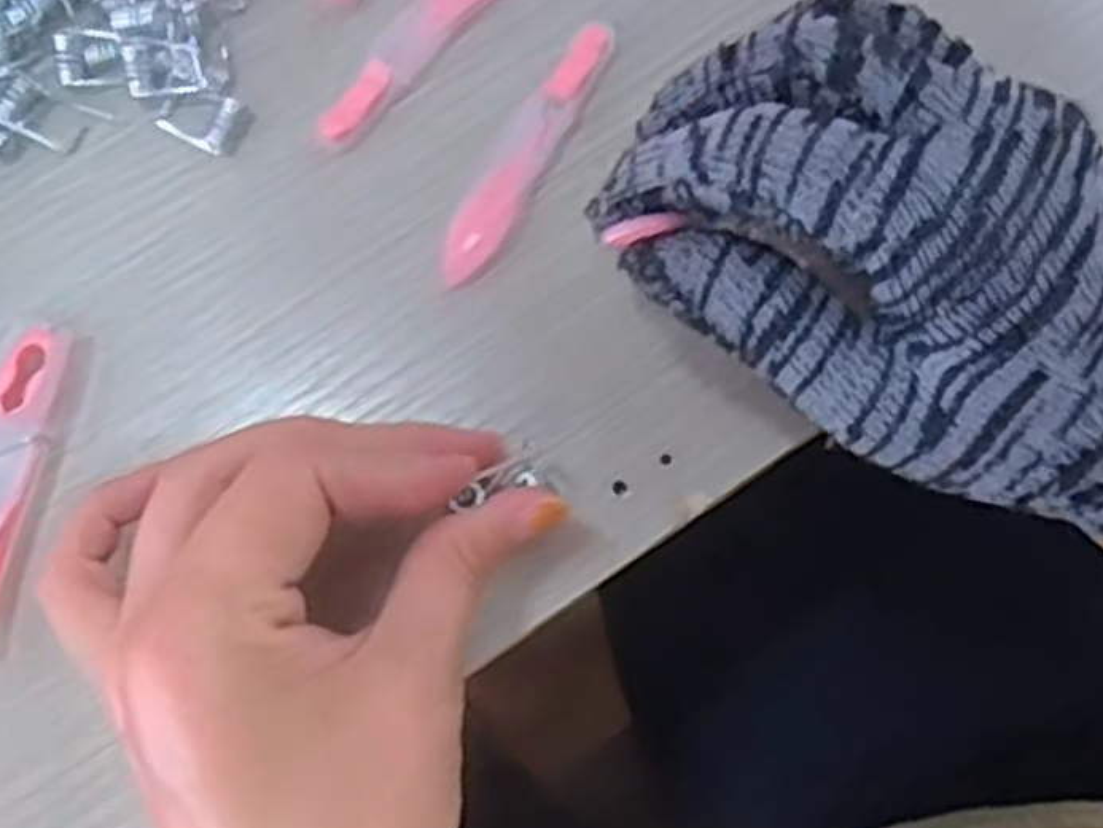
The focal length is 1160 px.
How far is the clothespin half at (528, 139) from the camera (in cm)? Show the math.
Opposite edges: (603, 22), (446, 286)
Real size ≈ 8.0 cm
Apparent size = √((603 − 446)² + (286 − 22)²) = 307 px
Depth = focal length × real size / apparent size = 1160 × 8.0 / 307 = 30.2 cm
